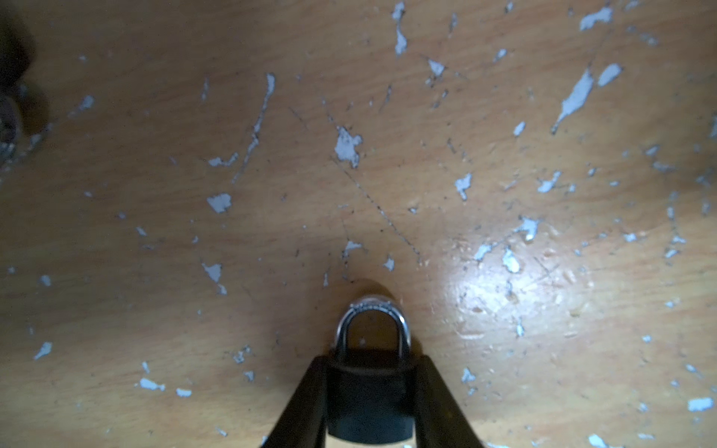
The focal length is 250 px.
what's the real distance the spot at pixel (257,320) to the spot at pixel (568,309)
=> 11.5 cm.
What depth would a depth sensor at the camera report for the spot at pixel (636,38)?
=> 7.4 cm.
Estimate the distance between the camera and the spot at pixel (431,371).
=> 8.2 cm.
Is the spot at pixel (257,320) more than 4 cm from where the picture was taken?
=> Yes.
